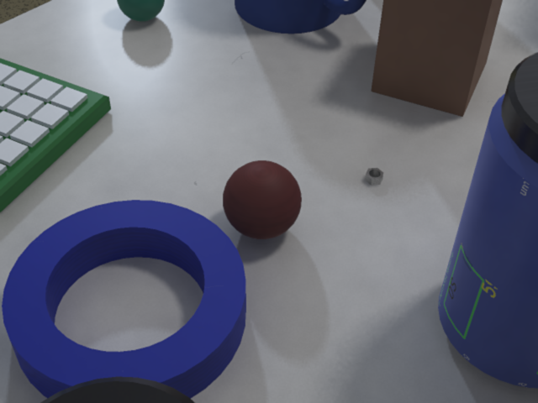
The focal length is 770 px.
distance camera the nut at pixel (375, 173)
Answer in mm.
460 millimeters.
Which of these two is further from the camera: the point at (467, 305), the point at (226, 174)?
The point at (226, 174).
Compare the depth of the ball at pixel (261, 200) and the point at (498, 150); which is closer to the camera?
The point at (498, 150).
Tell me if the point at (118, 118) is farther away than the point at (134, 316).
Yep.
